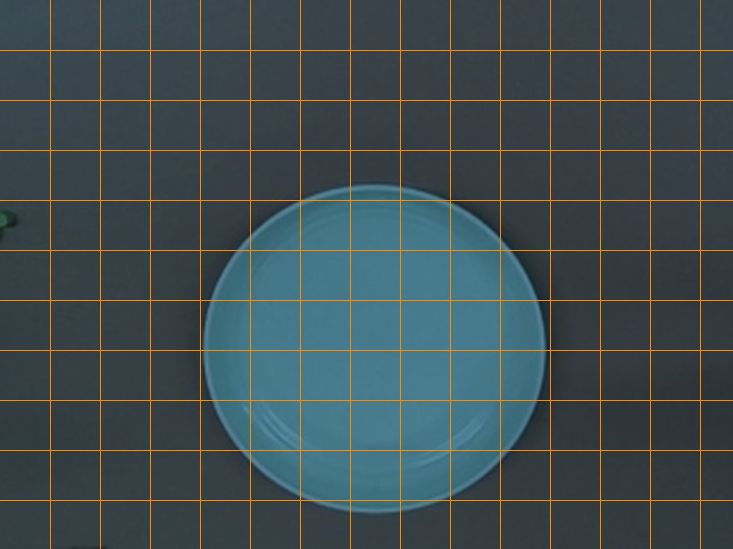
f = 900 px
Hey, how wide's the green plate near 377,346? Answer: 0.199 m
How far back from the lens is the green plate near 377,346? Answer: 0.539 m
